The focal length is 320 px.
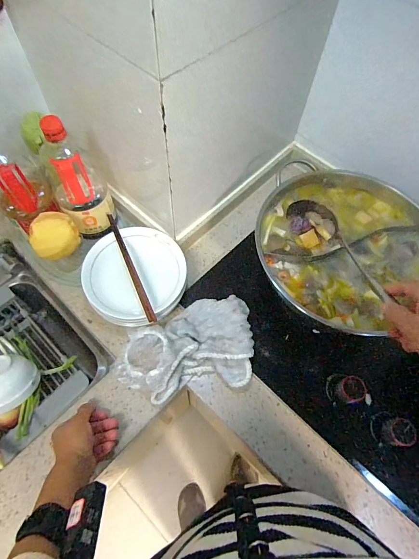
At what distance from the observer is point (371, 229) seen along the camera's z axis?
59.2cm

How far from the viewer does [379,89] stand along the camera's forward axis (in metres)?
0.620

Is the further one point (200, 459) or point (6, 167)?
point (200, 459)

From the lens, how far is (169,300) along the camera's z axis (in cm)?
59.2

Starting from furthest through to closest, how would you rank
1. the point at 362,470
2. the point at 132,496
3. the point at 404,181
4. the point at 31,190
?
the point at 132,496 → the point at 404,181 → the point at 31,190 → the point at 362,470

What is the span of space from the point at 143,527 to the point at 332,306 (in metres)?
1.081

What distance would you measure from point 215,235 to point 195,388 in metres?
0.338

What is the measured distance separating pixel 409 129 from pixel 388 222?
0.646 feet

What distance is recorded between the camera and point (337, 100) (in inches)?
26.72

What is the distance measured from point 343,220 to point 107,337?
49.7 centimetres

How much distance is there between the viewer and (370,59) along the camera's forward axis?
1.963 ft

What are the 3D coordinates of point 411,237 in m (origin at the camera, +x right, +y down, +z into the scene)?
(0.361, -0.075, 0.575)

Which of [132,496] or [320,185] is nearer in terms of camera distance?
[320,185]

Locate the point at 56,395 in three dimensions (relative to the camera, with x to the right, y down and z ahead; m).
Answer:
(-0.296, 0.225, 0.623)

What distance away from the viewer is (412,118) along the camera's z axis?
0.609 meters

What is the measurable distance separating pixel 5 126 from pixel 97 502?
2.313ft

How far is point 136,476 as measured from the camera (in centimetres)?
113.4

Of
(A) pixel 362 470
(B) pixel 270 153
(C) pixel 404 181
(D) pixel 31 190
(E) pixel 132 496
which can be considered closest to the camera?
(A) pixel 362 470

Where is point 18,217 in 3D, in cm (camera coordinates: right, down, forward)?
(-37.1, -12.0, 62.4)

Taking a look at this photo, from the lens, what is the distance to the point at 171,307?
597mm

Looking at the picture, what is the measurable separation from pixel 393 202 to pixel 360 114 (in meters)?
0.213

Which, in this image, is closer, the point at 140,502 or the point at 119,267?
the point at 119,267

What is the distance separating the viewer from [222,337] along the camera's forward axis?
58.0cm
